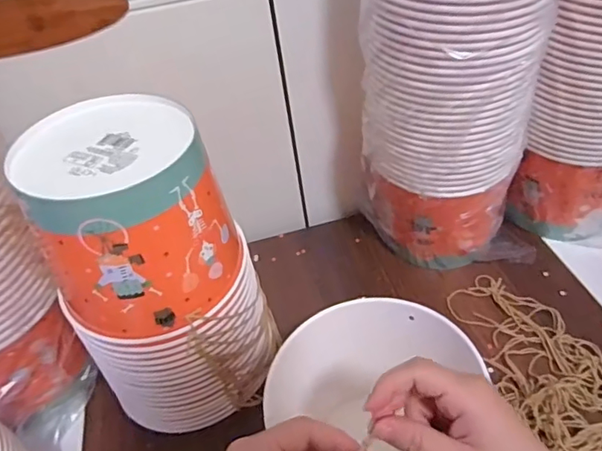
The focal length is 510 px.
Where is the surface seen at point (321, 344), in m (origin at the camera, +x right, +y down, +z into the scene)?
(0.017, 0.098, 0.425)

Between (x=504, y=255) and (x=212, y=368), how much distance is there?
1.223 feet

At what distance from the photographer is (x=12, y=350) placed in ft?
1.509

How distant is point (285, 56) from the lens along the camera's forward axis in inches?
22.11

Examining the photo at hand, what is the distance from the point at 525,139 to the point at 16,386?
1.803 feet

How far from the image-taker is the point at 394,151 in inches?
19.99

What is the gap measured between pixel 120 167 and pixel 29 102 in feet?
1.180

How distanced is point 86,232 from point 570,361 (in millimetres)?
463

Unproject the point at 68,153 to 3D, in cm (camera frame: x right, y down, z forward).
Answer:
(-17.0, -5.3, 39.2)

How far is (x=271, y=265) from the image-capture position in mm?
661

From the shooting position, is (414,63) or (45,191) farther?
(414,63)

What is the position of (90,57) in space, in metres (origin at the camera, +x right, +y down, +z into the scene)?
(-0.262, -0.210, 0.659)

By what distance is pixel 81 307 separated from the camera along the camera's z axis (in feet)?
1.372

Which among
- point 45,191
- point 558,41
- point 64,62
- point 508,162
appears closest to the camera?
point 45,191

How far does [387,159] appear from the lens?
521 mm

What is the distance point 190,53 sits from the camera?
0.668 metres

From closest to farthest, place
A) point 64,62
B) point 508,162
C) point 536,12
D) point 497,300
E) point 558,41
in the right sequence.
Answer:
point 536,12 → point 558,41 → point 508,162 → point 497,300 → point 64,62

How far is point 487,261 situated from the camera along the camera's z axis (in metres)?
0.618

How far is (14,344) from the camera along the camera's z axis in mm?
461

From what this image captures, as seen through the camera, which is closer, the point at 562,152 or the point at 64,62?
the point at 562,152

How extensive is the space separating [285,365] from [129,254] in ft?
0.471

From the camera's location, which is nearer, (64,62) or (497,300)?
(497,300)

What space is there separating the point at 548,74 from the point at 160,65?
47.6 cm
